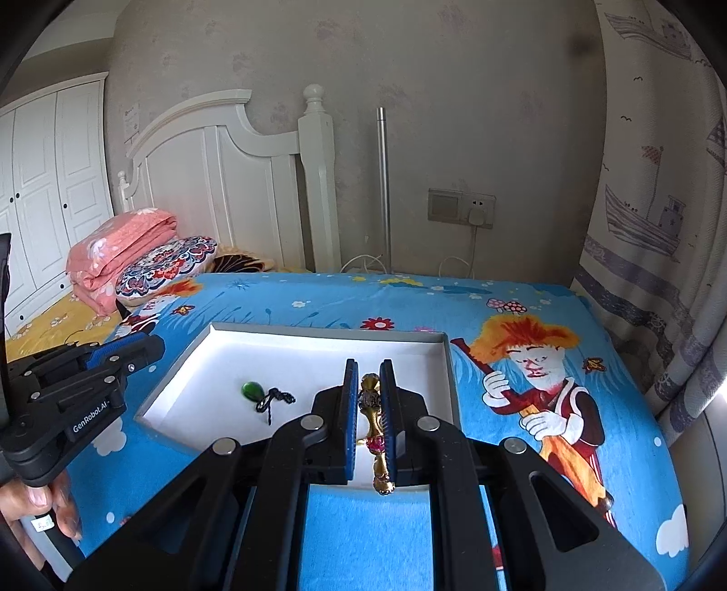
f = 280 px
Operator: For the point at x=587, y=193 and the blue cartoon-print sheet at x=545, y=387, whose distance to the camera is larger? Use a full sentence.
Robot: Of the point at x=587, y=193 and the blue cartoon-print sheet at x=545, y=387, the camera is farther from the point at x=587, y=193.
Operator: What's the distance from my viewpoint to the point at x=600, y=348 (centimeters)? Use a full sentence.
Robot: The point at x=600, y=348 appears at a camera distance of 28.3 cm.
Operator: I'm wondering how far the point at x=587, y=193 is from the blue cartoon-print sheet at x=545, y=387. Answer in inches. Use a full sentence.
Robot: In the real scene, the blue cartoon-print sheet at x=545, y=387 and the point at x=587, y=193 are separated by 23.2 in, point to point.
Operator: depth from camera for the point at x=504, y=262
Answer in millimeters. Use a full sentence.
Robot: The distance between the lens and the point at x=504, y=262 is 702 mm.
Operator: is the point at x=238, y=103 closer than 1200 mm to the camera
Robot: Yes.
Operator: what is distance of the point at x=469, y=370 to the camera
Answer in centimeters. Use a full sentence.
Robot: The camera is separated from the point at x=469, y=370 by 28.4 cm.
